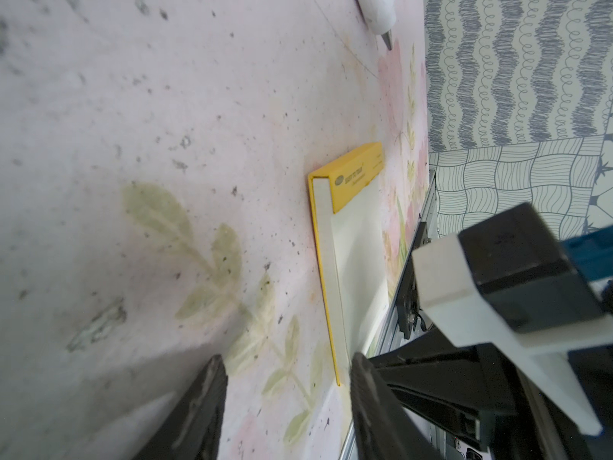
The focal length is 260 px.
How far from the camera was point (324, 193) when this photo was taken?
0.458 feet

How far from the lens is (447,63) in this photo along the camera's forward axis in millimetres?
524

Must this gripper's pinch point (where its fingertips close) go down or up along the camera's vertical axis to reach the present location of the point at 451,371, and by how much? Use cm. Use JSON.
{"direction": "down", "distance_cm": 2.4}

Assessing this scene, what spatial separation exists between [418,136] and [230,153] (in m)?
0.42

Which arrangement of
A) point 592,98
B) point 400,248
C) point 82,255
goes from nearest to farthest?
point 82,255, point 400,248, point 592,98

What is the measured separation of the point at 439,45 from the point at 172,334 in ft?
2.12

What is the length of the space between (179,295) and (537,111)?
66.9 cm

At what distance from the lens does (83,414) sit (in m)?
0.06

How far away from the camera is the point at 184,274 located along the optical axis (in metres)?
0.08

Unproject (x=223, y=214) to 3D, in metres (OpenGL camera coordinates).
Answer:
(-0.032, 0.005, -0.095)

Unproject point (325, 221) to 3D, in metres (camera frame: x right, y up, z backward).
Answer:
(0.010, 0.005, -0.146)

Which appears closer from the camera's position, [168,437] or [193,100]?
[168,437]

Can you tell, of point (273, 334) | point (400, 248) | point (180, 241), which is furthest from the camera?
point (400, 248)

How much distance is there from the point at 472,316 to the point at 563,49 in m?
0.60

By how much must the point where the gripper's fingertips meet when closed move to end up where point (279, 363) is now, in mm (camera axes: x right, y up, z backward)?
(-7, -14, -34)

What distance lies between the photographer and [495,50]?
19.22 inches

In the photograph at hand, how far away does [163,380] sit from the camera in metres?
0.08

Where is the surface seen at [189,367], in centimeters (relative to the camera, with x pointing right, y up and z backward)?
(-4.0, -4.4, -8.6)

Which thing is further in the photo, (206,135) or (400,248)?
(400,248)

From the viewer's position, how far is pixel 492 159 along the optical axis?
1.876 ft

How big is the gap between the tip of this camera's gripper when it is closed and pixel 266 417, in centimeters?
4.6

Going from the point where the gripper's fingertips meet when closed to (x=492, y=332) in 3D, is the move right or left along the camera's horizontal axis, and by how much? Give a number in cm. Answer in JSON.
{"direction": "right", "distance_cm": 7.4}

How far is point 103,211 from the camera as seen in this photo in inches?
2.43

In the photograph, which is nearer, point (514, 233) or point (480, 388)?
point (514, 233)

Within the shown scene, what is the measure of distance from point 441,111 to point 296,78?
548mm

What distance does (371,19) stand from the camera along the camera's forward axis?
0.656 feet

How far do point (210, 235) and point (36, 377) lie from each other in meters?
0.05
